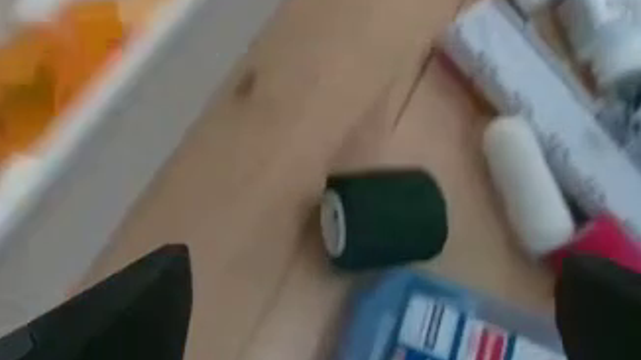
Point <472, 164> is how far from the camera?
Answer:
I'd estimate 37.4 cm.
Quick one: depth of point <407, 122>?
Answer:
Looks like 37.0 cm.
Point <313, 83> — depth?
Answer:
Point <313, 83> sits about 36.0 cm away.
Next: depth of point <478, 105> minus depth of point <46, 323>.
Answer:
by 31.2 cm
